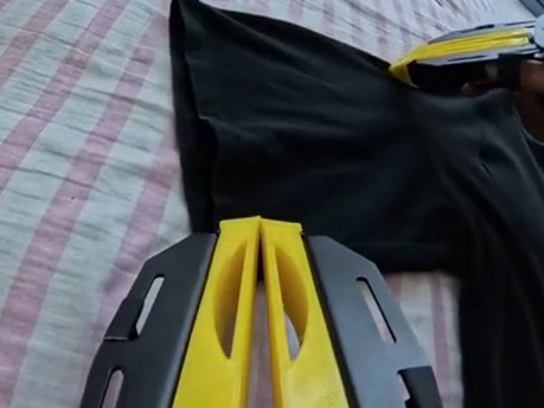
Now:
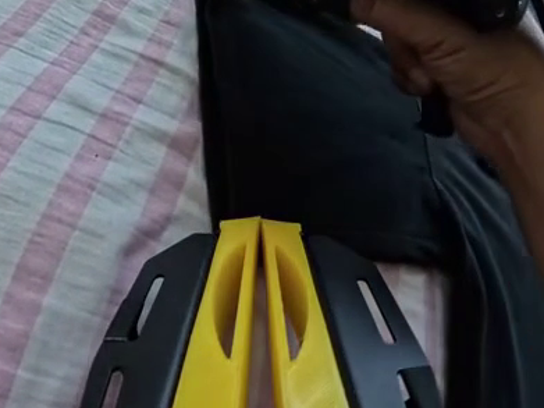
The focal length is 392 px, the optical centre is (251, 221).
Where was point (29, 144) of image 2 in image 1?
[8, 194]
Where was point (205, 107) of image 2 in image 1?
[181, 138]
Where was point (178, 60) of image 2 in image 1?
[152, 95]
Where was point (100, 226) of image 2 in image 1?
[79, 266]
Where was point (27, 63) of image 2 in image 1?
[2, 117]
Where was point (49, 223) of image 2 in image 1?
[29, 268]
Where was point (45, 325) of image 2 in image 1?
[31, 365]
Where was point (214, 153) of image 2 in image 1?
[195, 180]
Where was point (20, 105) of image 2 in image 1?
out of view
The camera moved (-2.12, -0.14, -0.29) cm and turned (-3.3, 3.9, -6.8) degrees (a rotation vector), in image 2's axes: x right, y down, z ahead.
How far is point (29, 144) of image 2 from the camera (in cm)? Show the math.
Match in image 1: (8, 194)
Lens distortion: too large to triangulate
Depth ≈ 14.5 cm
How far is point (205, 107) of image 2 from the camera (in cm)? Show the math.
Match in image 1: (181, 138)
Lens distortion: small
Corrected for the turn = (181, 138) rotated by (3.3, -3.9, 6.8) degrees = (164, 103)
Shift in x = 164 − 205 = -41 px
Pixels from centre = 164 − 251 = -87 px
Depth = (focal length × move right − pixels from centre × move ahead) ÷ shift = (392 × (-2.12) − (-87) × (-0.29)) ÷ (-41) = (-831.04 − 25.23) ÷ (-41) = -856.27 ÷ (-41) = 20.9 cm
